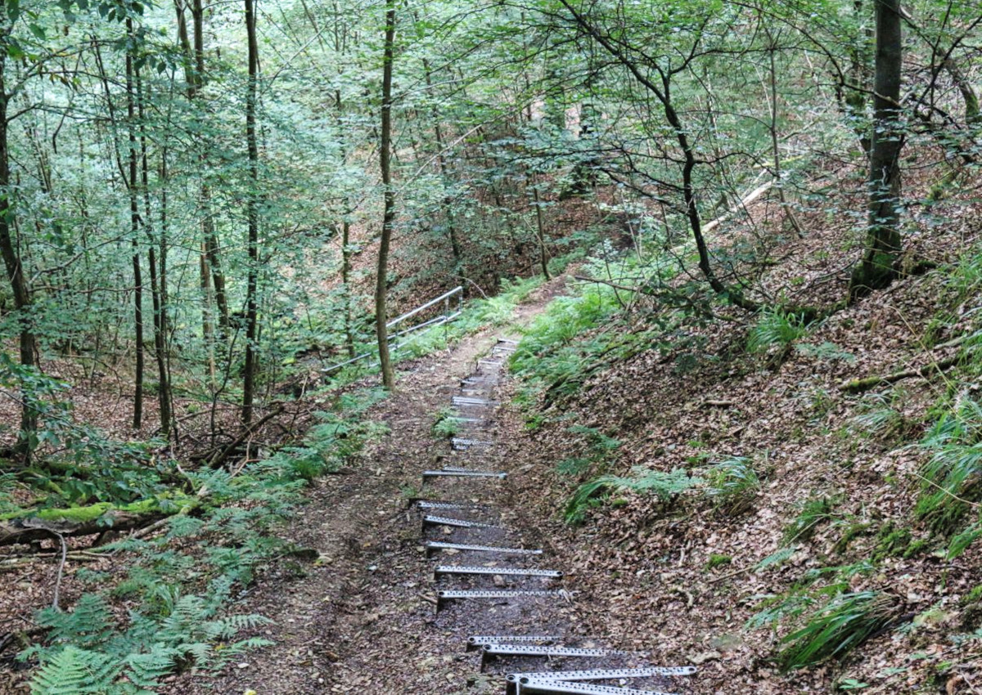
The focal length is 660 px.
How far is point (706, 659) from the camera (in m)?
4.19
